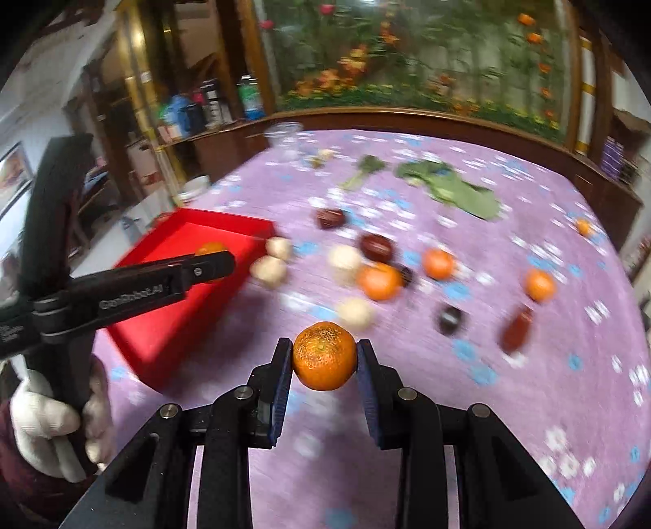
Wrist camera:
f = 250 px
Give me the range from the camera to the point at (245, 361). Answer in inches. 8.2
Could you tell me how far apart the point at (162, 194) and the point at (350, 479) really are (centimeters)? 257.8
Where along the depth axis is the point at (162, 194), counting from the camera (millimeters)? 1946
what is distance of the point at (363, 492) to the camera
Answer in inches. 4.9
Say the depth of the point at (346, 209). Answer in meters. 0.351
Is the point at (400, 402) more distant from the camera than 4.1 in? no
